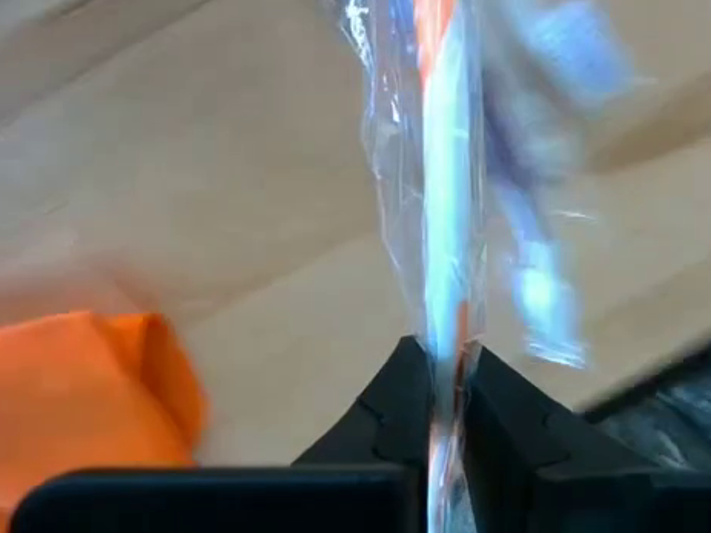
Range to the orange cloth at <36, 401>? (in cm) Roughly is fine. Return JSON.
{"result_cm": 15}

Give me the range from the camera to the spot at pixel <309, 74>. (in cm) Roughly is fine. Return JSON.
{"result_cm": 13}

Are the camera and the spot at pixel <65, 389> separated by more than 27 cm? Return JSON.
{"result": false}

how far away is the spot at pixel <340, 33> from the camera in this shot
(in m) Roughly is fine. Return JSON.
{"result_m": 0.13}

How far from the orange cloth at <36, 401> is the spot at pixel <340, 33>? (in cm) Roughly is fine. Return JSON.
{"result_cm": 13}

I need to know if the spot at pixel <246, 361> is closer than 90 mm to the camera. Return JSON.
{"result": false}

